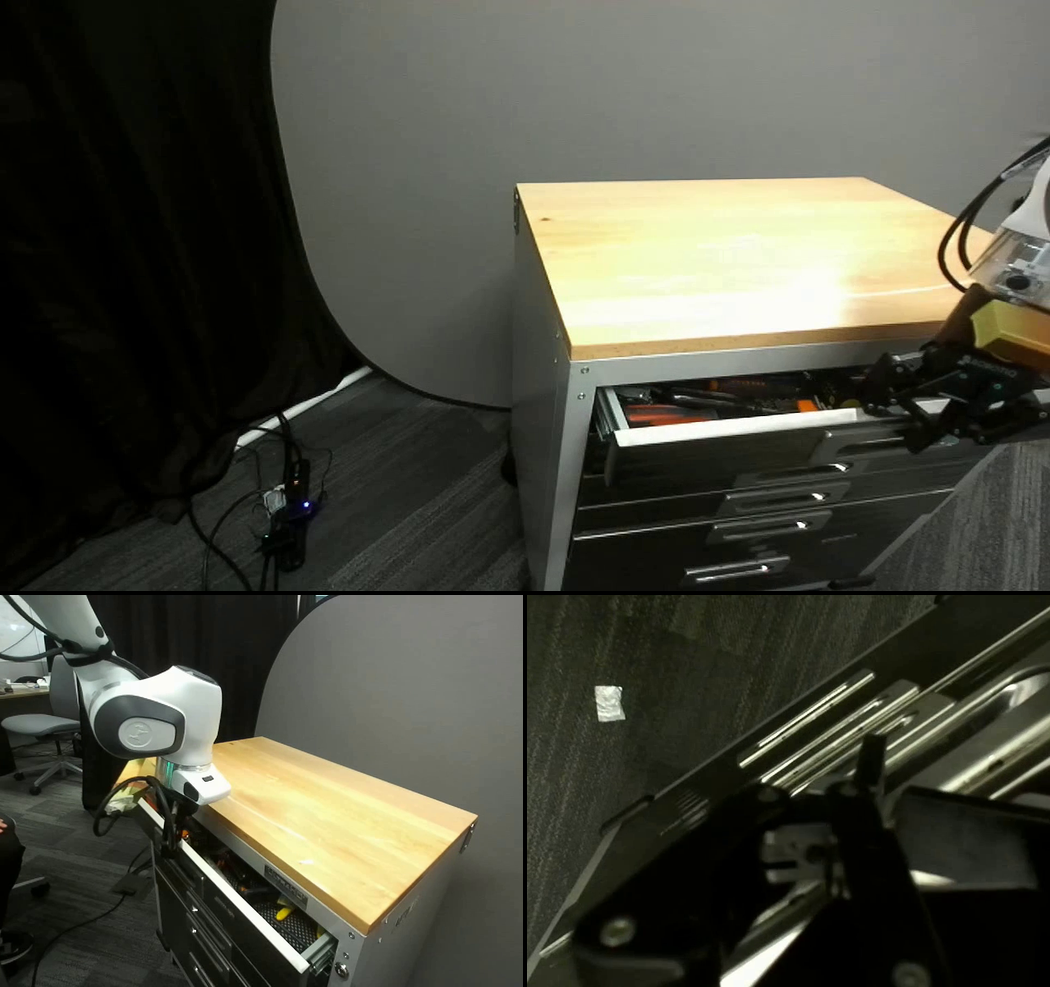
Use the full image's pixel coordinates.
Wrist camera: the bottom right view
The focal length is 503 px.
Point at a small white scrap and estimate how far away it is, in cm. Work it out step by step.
Location: (609, 704)
Opposite edges: (608, 685), (612, 721)
Size in the image = sqrt((612 - 608)**2 + (721 - 685)**2) = 36 px
Real size ~ 7.4 cm
Distance = focal length * real size / size in the image = 503 * 7.4 / 36 = 103.4 cm
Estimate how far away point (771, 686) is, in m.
1.040
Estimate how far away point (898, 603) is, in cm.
102.7
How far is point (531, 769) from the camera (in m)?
1.031
